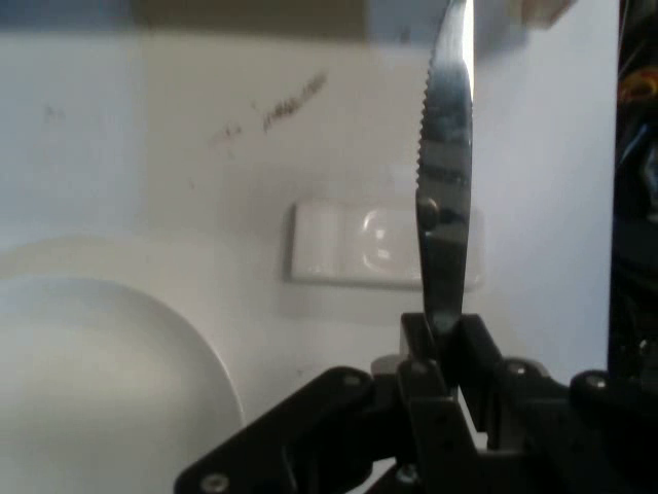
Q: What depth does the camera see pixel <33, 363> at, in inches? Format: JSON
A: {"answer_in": 13.1}
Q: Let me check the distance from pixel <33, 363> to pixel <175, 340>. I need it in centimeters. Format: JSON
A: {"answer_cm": 7.6}
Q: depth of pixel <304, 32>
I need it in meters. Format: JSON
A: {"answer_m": 0.359}
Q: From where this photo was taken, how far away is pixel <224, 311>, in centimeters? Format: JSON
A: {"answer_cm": 34.5}
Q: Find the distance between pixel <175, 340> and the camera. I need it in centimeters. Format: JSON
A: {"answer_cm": 33.1}
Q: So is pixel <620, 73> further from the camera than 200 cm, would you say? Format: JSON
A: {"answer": false}
